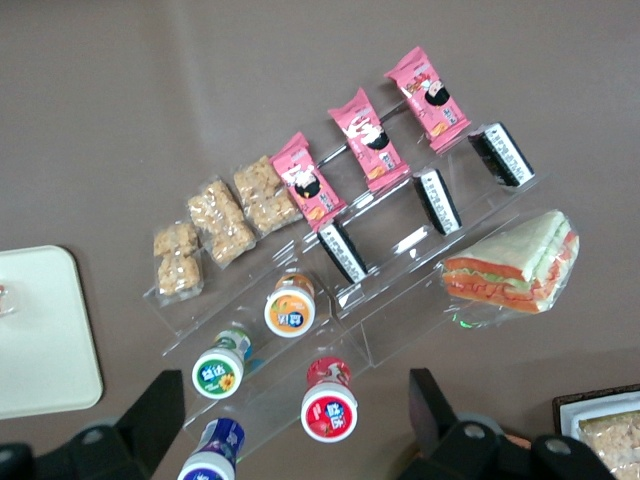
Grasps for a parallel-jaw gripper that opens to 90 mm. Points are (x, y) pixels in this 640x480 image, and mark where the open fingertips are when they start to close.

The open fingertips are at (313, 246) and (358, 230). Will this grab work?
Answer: Yes

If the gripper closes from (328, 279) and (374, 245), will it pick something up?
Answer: Yes

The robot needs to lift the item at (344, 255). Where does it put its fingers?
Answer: [[324, 260], [360, 237]]

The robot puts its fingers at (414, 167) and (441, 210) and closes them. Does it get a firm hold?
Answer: No

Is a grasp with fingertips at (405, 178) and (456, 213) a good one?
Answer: No

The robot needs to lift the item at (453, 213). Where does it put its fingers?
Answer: [[413, 209], [451, 191]]

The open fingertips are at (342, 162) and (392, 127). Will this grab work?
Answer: Yes

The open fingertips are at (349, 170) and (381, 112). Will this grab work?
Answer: Yes

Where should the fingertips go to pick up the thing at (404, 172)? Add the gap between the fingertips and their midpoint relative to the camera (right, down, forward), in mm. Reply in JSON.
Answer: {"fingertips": [[345, 158], [388, 130]], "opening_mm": 70, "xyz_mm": [58, -131, 524]}

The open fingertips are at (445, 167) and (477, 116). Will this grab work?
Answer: No

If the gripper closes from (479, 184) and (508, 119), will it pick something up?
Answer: Yes

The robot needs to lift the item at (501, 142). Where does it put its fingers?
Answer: [[478, 183], [512, 125]]

